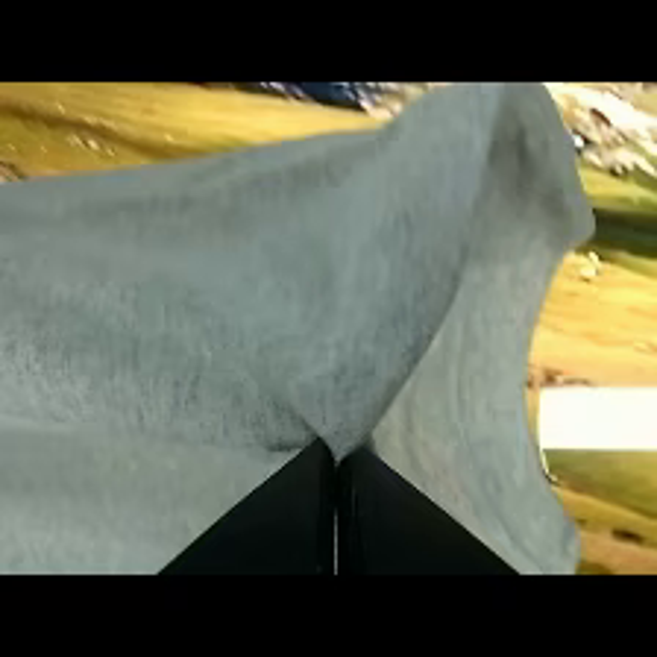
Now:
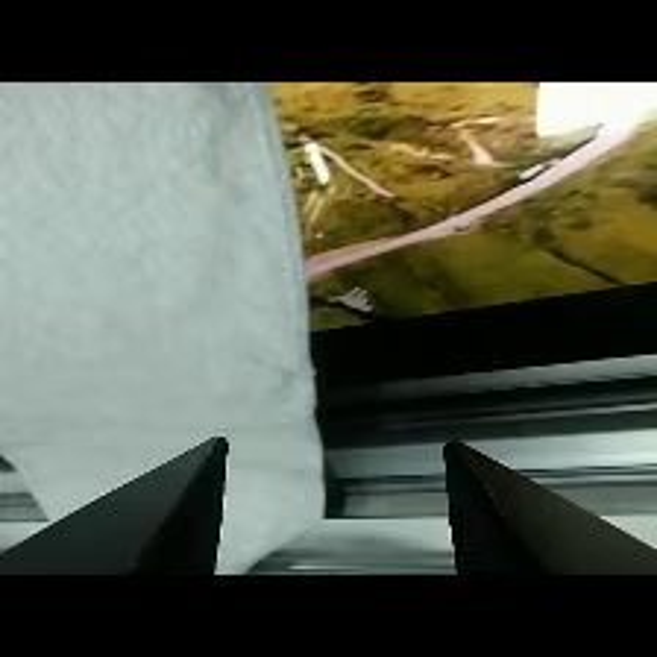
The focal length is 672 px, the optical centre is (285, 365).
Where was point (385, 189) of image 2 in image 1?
out of view
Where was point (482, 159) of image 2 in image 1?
out of view
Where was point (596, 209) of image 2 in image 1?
out of view
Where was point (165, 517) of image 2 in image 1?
on the gripper
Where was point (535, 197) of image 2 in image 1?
out of view
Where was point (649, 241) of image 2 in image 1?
out of view
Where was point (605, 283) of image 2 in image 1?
out of view
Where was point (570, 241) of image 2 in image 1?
out of view
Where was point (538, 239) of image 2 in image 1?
out of view
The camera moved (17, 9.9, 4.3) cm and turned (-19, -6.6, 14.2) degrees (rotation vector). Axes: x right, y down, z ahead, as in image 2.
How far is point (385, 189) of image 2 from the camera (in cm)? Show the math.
Match in image 1: out of view, so can't triangulate
Depth by eye ≈ 30.8 cm
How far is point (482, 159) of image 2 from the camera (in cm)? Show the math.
Match in image 1: out of view, so can't triangulate
Depth by eye ≈ 29.0 cm
